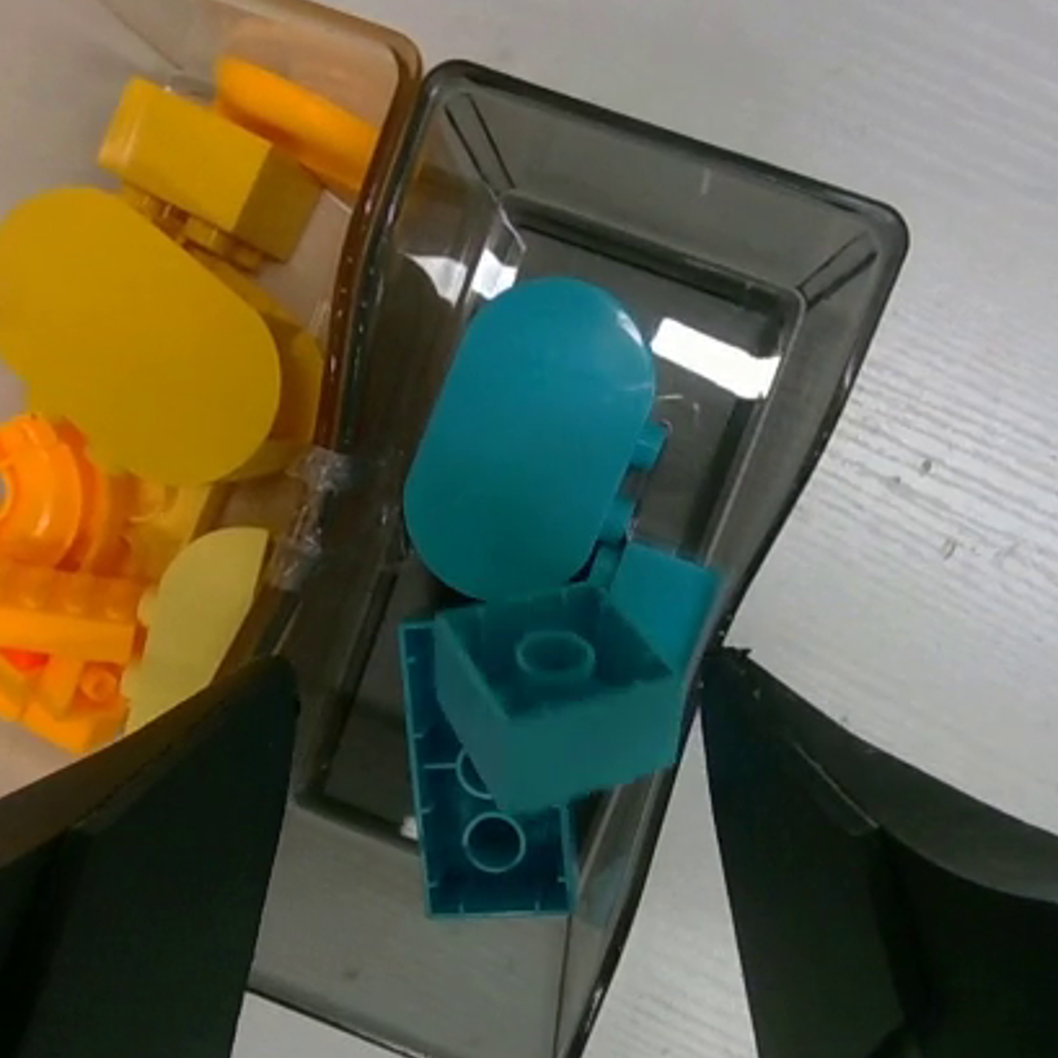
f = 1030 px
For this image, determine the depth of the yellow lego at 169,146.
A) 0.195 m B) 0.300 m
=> A)
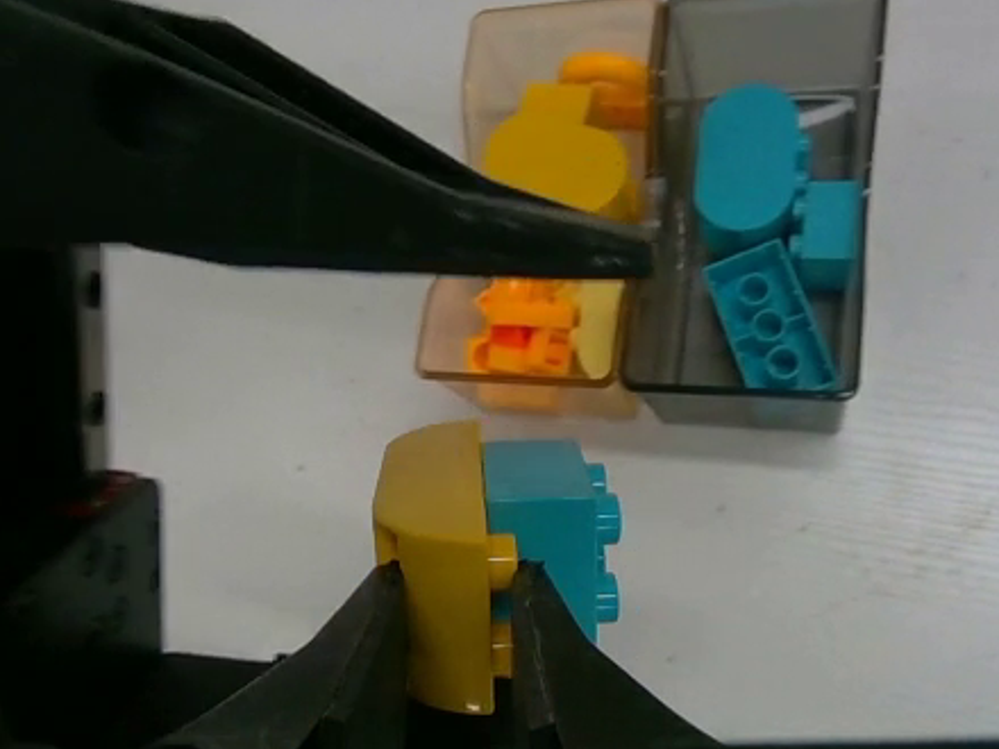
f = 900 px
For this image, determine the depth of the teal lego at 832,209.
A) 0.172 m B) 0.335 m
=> B)
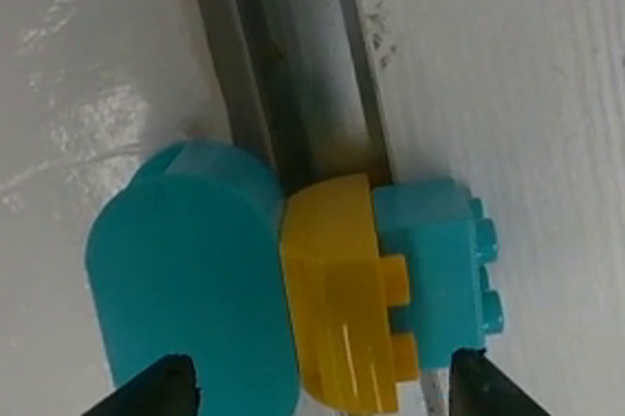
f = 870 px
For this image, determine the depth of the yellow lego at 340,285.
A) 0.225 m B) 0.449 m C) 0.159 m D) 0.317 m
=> C)
